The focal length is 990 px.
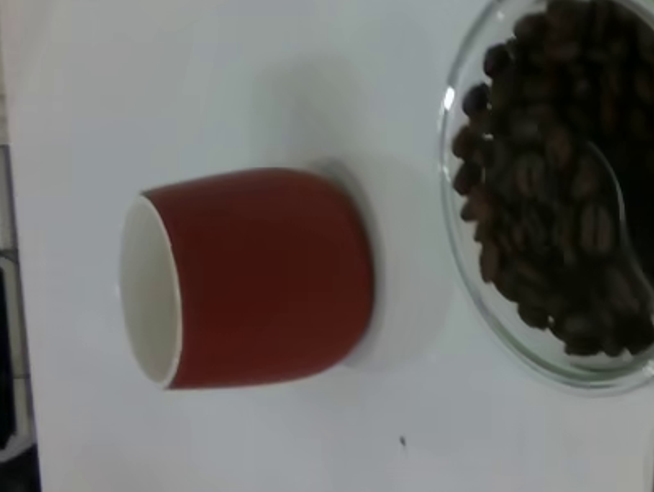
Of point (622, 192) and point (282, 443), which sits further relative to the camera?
point (282, 443)

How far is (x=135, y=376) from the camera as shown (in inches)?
28.45

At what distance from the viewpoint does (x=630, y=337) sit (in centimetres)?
20.2

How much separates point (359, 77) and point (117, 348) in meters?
0.406

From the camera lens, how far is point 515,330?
0.745 ft

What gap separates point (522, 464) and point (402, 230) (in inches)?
4.06

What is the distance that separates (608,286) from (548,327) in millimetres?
21

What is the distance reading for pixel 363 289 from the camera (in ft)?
1.361

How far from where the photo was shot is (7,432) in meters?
1.440

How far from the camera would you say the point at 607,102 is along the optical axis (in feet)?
0.663

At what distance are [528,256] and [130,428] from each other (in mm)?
572

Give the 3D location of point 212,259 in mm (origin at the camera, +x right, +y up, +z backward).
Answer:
(-44, -5, -383)

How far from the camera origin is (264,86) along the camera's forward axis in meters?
0.488

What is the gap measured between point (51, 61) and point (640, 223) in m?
0.694

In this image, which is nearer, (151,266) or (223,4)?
(151,266)

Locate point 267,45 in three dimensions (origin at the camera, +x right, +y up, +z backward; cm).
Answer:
(-2.8, 9.7, -48.1)

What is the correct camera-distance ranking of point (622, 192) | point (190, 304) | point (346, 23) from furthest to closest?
point (346, 23) > point (190, 304) > point (622, 192)

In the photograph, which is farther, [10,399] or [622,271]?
[10,399]

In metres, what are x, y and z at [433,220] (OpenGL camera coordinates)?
(0.041, 0.010, -0.378)

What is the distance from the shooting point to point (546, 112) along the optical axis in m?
0.213

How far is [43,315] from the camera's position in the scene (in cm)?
94.3

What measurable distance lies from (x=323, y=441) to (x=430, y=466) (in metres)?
0.089

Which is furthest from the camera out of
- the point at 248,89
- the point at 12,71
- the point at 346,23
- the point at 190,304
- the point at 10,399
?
the point at 10,399
